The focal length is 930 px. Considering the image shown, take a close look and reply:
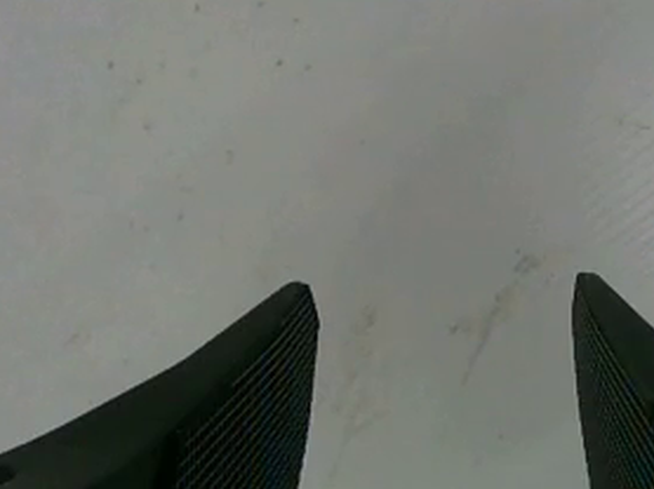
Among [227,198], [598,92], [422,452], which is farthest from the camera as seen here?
[227,198]

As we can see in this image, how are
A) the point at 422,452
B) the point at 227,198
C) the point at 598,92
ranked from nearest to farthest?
the point at 598,92 < the point at 422,452 < the point at 227,198

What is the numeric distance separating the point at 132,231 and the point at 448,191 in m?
0.151

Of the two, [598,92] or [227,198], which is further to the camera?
[227,198]

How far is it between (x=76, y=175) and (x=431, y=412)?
206mm

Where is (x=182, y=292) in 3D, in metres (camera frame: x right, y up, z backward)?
(-0.059, -0.019, -0.403)

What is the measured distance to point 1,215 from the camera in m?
0.466

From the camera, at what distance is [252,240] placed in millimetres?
387

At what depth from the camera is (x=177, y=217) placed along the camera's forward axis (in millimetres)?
409

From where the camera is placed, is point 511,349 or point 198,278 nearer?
point 511,349

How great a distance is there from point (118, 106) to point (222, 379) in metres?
0.346

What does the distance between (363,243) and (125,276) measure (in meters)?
0.118

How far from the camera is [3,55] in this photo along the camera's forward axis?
479mm

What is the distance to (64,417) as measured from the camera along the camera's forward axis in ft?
1.408

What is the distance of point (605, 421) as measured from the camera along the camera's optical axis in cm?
11.2

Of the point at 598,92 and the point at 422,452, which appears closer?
the point at 598,92

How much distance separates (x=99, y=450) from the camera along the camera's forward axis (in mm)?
89

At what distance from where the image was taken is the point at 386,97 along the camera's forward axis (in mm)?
362

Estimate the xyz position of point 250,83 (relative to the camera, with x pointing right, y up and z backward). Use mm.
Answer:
(-31, 68, -397)

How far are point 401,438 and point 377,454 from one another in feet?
0.038

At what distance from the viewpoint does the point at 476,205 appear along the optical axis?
13.25 inches

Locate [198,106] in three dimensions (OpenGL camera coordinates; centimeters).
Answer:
(-5.4, 6.0, -41.0)

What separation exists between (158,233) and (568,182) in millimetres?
183
